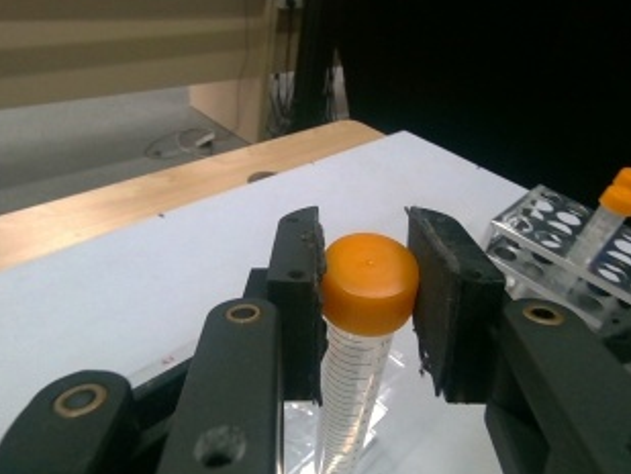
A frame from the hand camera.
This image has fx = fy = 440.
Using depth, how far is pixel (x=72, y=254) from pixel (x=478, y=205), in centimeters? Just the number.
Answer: 41.5
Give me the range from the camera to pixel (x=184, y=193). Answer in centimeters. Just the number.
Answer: 48.3
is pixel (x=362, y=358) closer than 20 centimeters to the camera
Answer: yep
